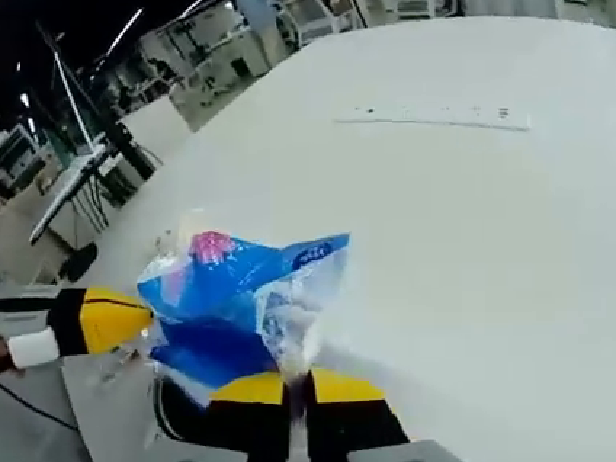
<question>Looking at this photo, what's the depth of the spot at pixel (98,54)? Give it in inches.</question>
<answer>142.7 in</answer>
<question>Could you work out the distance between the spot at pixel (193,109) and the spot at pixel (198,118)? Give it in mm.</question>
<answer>481 mm</answer>
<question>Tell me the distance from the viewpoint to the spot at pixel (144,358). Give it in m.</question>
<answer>0.286 m</answer>
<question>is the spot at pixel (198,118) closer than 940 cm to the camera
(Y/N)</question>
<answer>Y</answer>
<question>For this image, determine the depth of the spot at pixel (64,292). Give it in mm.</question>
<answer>150 mm</answer>
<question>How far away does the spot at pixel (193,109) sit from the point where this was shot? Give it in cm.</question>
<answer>417.5 cm</answer>
